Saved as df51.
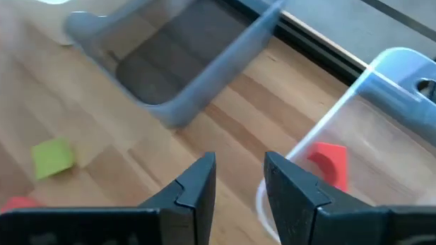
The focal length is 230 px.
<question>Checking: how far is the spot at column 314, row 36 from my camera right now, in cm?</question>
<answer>The spot at column 314, row 36 sits about 27.8 cm away.</answer>
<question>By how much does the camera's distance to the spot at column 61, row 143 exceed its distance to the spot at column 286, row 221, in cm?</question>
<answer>16.0 cm, approximately.</answer>
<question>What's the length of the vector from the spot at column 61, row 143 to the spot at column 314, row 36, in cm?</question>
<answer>Best guess: 31.0 cm.</answer>
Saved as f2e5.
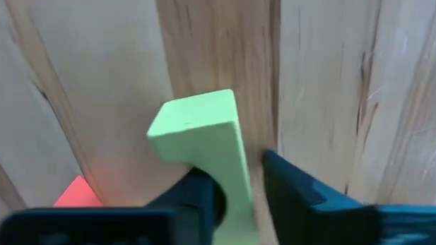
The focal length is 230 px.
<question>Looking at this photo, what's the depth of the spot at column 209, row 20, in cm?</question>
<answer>About 8.0 cm from the camera.</answer>
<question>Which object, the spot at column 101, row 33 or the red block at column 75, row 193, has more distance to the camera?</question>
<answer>My answer is the red block at column 75, row 193.</answer>
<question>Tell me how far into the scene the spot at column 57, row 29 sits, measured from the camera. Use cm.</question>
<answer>It's roughly 8.0 cm from the lens.</answer>
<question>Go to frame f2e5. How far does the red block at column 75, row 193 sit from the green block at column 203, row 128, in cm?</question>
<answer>Somewhere around 7.9 cm.</answer>
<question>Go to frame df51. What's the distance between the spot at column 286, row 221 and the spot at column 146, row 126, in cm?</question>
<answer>They're about 20.8 cm apart.</answer>
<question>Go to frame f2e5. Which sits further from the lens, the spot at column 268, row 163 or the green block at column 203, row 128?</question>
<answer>The spot at column 268, row 163 is further away.</answer>
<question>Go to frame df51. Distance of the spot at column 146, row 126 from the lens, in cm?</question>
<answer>25.8 cm.</answer>
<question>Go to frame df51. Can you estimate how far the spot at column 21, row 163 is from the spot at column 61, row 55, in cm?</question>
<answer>That's roughly 13.7 cm.</answer>
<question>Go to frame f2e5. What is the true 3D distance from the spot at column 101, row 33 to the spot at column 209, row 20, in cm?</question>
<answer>Best guess: 3.8 cm.</answer>
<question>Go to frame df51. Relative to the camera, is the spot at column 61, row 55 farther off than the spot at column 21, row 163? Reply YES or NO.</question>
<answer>YES</answer>
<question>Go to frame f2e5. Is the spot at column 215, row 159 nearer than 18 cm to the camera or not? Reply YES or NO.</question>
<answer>YES</answer>
